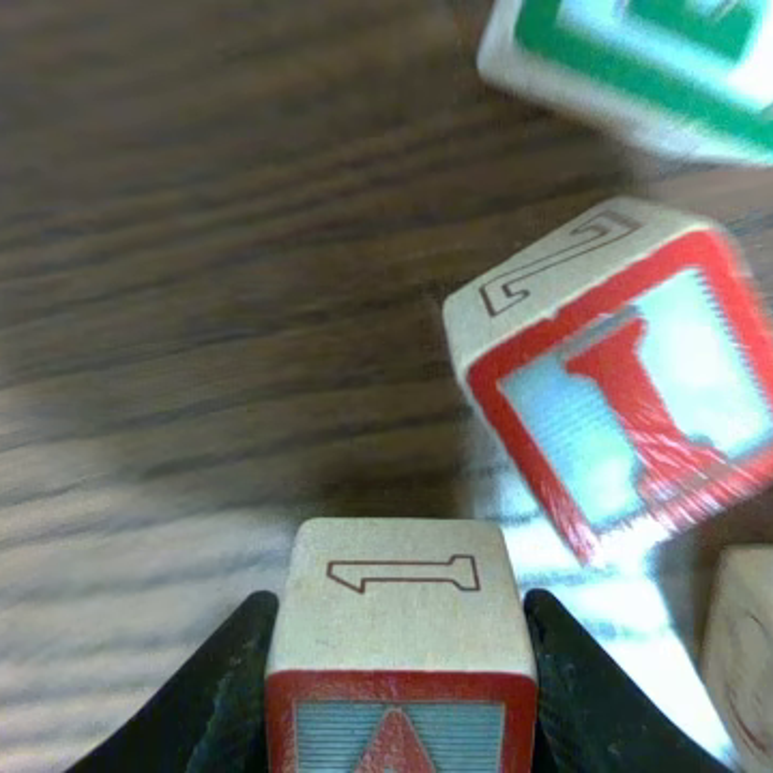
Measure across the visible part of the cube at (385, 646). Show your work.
True span ≈ 2.8 cm
Edge pixels: (271, 646), (529, 646)
Span in the image = 529 - 271 = 258 px
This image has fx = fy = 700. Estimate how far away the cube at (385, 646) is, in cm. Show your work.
Distance from the camera = focal length × true span / span in the image = 700 × 2.8 / 258 = 7.6 cm
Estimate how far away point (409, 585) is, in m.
0.085
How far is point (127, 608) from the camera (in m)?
0.120
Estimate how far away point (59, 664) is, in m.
0.124
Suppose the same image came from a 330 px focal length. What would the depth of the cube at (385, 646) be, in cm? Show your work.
Distance from the camera = focal length × true span / span in the image = 330 × 2.8 / 258 = 3.6 cm
